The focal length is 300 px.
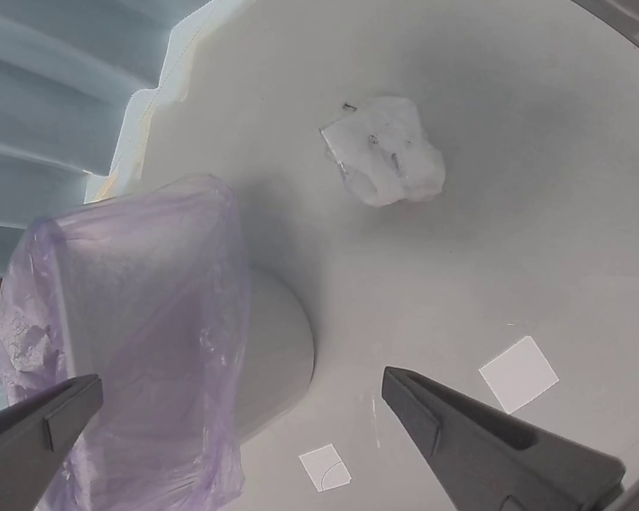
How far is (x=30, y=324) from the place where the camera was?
166 millimetres

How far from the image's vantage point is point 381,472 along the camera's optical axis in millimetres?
263

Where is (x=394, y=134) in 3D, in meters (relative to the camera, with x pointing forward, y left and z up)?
(0.239, -0.063, 0.095)

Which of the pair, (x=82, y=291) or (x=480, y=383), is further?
(x=480, y=383)

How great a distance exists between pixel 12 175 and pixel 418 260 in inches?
29.31

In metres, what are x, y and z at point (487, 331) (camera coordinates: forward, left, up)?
(0.236, -0.135, -0.061)

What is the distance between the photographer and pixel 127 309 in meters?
0.134

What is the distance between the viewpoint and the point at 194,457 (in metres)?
0.129

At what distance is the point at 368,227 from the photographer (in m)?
0.295

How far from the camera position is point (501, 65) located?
0.771 ft

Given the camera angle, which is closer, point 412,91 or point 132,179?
point 412,91

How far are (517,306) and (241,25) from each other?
51.5 cm

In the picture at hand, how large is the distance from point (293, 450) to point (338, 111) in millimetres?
375

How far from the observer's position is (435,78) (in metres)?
0.265

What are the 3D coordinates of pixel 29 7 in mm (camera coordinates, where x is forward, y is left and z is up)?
(219, 389, 353)

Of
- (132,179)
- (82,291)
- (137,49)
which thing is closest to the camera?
(82,291)

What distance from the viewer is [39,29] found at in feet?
0.799

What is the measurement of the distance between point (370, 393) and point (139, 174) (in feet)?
1.744

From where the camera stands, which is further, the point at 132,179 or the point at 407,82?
the point at 132,179

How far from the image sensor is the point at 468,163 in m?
0.253

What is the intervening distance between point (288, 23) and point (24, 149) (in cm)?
49.6

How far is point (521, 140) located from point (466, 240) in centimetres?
9.6

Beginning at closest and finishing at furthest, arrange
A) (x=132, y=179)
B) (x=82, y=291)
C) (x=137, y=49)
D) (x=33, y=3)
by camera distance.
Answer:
(x=82, y=291) < (x=33, y=3) < (x=137, y=49) < (x=132, y=179)
